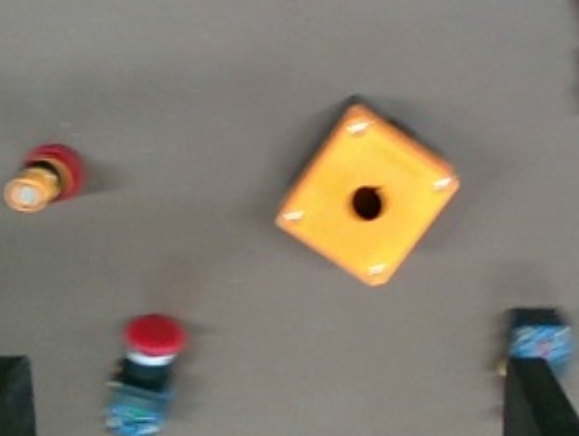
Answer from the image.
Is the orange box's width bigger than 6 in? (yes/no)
no
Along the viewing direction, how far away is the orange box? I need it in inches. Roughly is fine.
It's 18 in away.
